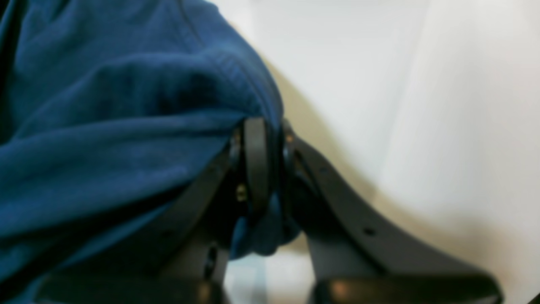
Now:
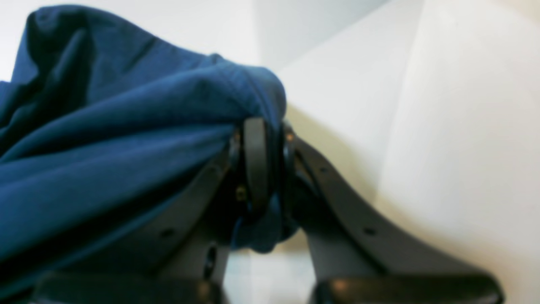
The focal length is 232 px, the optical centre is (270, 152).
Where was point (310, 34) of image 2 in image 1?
out of view
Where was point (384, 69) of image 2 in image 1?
out of view
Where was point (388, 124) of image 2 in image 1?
[405, 67]
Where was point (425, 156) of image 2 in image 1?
[445, 106]
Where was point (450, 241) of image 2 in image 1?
[466, 203]
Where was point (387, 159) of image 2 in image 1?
[402, 108]
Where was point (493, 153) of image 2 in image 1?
[521, 106]
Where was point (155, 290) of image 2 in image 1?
on the gripper
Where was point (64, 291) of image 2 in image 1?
on the gripper
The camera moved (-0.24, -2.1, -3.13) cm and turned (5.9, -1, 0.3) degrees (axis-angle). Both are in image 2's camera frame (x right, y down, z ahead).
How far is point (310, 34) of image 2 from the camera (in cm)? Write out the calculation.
In image 1: out of view, so can't triangulate
Estimated depth ≈ 20.8 cm
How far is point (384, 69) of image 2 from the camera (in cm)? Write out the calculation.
In image 1: out of view, so can't triangulate
Estimated depth ≈ 21.4 cm
